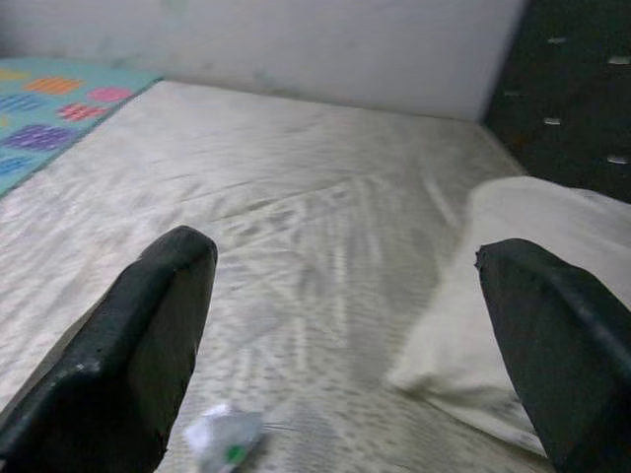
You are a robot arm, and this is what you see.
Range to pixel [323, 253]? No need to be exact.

76 centimeters

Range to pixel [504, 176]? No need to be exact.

116 centimeters

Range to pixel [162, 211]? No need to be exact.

80 centimeters

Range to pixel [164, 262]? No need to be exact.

8 centimeters

